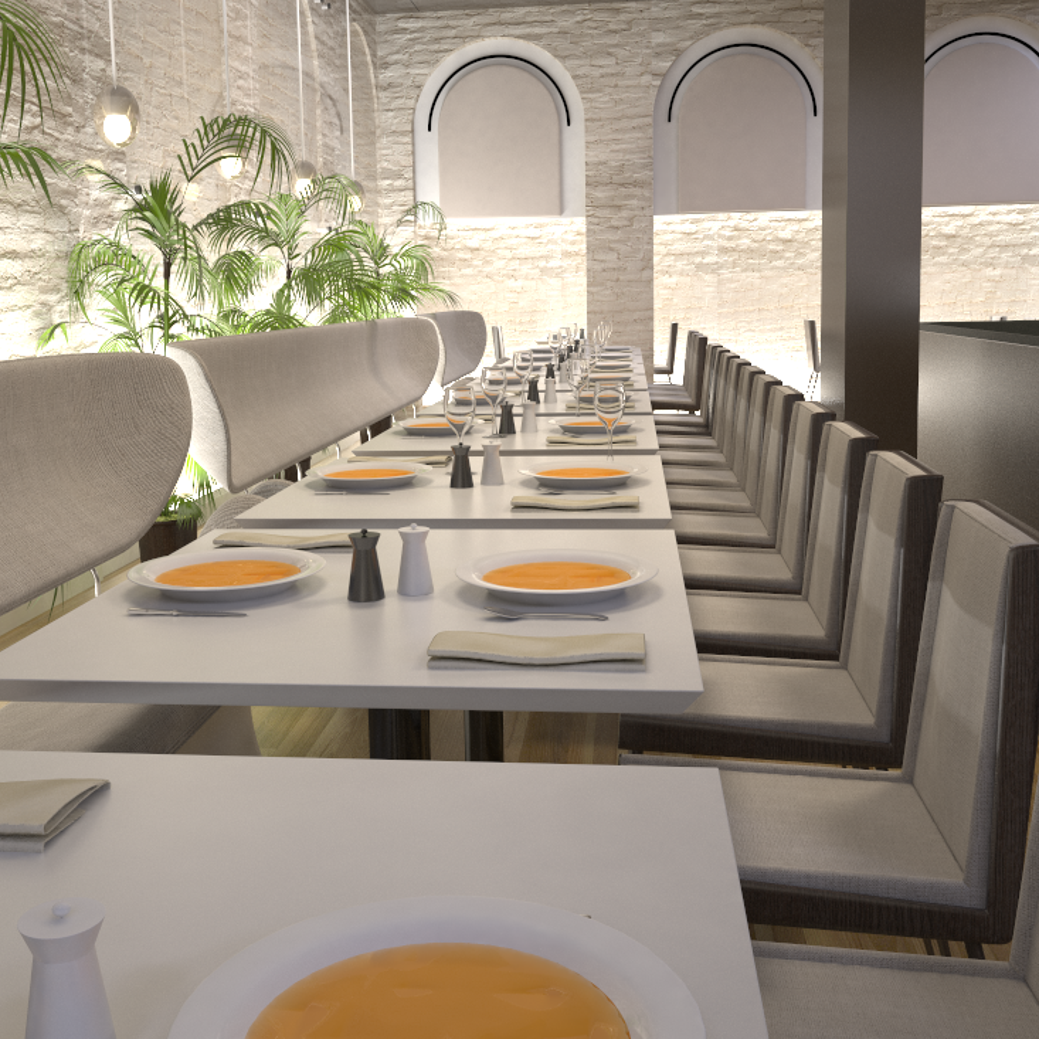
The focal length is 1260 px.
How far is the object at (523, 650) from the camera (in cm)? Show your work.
Endpoints: (427, 647), (644, 650)
Physical size ~ 28.3 cm
Size in the image = sqrt((644 - 427)**2 + (650 - 647)**2) = 217 px
Distance from the camera = focal length * physical size / size in the image = 1260 * 28.3 / 217 = 164.3 cm
